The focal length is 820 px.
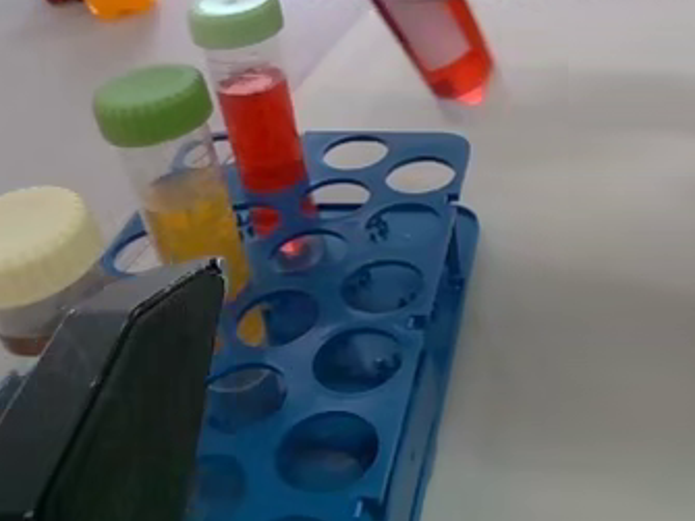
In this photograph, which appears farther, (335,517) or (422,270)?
(422,270)

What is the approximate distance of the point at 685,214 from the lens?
1.197 ft

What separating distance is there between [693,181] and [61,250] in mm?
282

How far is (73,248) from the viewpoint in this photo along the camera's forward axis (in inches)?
11.56

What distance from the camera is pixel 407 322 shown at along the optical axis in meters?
0.262

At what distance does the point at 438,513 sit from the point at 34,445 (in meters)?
0.218

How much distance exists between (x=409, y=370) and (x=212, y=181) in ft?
0.278

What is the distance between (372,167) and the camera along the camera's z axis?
32.5cm

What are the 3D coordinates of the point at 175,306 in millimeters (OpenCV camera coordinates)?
(-17, 5, 87)

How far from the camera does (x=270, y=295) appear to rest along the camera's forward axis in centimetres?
28.6

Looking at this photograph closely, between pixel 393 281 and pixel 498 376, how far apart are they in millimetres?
61

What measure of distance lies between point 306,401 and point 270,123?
0.115m

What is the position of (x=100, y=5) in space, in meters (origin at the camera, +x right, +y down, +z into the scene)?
(-0.210, -0.220, 0.726)

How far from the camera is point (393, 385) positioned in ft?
0.788

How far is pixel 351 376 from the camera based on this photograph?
0.258m

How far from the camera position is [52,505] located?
0.062 metres

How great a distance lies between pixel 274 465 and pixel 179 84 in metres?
0.113

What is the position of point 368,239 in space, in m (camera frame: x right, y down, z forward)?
(0.008, -0.008, 0.302)

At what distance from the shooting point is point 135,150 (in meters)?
0.248

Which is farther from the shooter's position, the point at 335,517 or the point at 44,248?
the point at 44,248

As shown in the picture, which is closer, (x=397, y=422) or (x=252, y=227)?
(x=397, y=422)
